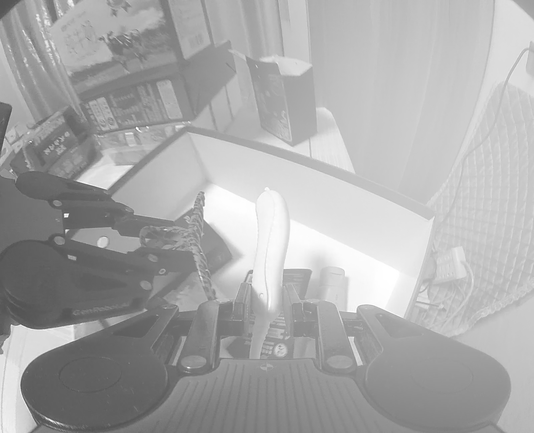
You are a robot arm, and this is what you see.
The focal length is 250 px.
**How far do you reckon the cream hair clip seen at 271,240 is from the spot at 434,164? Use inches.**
29.4

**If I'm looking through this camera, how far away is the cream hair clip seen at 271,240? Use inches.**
6.1

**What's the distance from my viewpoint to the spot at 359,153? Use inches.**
24.3

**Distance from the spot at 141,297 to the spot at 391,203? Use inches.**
8.4

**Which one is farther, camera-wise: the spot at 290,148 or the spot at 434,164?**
spot at 434,164

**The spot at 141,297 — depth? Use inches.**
4.7

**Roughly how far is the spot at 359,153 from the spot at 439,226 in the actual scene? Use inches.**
13.4

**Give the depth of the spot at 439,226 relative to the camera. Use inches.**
24.6

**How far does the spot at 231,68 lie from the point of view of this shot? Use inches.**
17.9

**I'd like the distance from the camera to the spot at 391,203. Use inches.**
8.3

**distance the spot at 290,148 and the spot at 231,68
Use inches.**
9.3

